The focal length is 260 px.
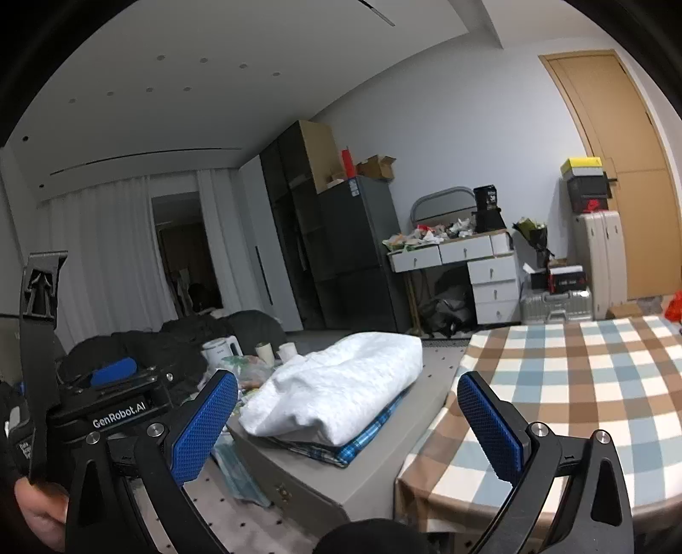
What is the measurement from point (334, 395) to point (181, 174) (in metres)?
3.473

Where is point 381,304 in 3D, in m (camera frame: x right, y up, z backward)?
(0.274, -0.075, -2.025)

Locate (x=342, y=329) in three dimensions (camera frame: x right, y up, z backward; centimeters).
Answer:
(-3.4, -32.8, -247.7)

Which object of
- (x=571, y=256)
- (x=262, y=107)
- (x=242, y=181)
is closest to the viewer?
(x=571, y=256)

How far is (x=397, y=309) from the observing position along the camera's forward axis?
2011mm

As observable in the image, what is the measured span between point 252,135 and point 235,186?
2.780ft

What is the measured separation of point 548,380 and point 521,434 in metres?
0.498

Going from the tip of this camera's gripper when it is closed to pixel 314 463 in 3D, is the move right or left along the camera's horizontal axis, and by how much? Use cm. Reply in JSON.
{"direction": "left", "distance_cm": 4.9}

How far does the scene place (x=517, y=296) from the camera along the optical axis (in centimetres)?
138.1

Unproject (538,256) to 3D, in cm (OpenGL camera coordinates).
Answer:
(131.8, 25.9, -144.5)

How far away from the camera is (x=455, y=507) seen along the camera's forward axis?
23.0cm

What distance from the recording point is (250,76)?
1.454 meters

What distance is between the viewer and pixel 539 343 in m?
0.549

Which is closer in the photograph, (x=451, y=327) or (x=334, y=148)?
(x=451, y=327)

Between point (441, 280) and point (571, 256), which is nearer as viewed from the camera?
point (571, 256)

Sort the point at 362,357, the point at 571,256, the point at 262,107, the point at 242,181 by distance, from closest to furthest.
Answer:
the point at 362,357 → the point at 571,256 → the point at 262,107 → the point at 242,181

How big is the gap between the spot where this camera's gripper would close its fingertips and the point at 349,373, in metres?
0.280

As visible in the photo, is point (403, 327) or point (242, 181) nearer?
point (403, 327)

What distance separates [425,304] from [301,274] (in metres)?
1.329

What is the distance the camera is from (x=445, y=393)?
1.527 feet

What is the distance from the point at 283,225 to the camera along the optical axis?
8.846ft

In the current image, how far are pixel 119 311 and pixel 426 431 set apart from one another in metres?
2.976

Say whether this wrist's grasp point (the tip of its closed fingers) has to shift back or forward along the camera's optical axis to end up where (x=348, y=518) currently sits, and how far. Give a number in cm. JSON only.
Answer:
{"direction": "forward", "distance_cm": 12.8}

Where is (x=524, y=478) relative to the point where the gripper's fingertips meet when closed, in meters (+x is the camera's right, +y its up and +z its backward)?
(0.054, -0.020, 0.078)

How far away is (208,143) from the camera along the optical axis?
2.221m

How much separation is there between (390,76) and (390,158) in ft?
2.992

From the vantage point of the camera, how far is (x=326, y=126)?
7.956 ft
